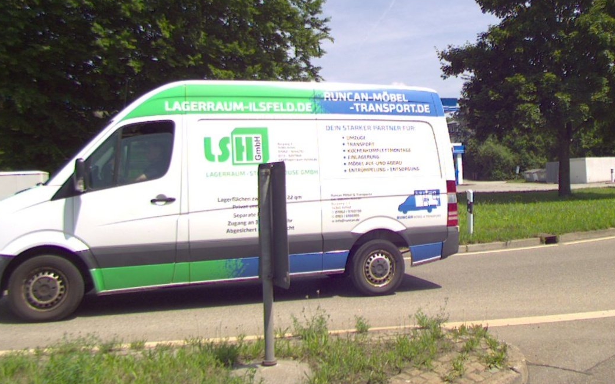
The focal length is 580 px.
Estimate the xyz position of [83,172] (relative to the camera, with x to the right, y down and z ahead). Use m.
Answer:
(-2.35, -0.21, 6.50)

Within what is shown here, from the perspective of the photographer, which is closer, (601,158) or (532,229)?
(532,229)

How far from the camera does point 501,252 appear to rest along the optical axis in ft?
35.9

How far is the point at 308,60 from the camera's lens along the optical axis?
21987 millimetres

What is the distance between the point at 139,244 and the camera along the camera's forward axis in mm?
6569

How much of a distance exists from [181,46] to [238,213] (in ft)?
40.6

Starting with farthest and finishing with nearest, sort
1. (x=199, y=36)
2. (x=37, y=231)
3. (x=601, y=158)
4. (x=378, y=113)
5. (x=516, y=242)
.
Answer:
(x=601, y=158) → (x=199, y=36) → (x=516, y=242) → (x=378, y=113) → (x=37, y=231)

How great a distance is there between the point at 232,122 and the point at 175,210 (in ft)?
3.78

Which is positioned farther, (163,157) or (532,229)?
(532,229)

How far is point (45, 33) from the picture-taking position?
1703 centimetres

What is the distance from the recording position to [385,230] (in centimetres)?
754

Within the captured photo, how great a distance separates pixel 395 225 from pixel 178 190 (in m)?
2.61

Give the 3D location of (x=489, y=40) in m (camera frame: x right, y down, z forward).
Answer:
(7.46, -5.95, 23.00)

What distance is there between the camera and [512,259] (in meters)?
9.94

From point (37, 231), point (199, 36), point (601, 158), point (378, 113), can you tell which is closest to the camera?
point (37, 231)

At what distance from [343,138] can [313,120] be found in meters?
0.43

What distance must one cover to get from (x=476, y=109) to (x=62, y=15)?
16.6 meters

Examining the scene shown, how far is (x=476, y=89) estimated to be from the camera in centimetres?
2633

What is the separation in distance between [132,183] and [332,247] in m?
2.34

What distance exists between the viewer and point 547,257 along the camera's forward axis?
10.1 meters

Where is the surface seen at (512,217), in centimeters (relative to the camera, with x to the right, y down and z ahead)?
(544, 65, 1505)

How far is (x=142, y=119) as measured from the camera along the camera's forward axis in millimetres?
6665

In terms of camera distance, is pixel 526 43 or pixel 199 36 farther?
pixel 526 43
